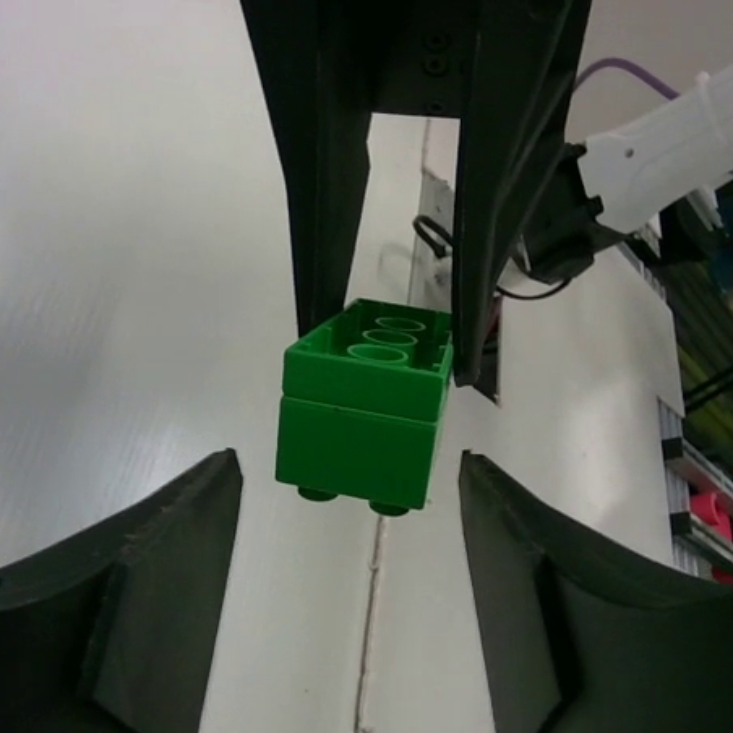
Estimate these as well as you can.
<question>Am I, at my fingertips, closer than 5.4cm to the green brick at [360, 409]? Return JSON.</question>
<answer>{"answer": true}</answer>
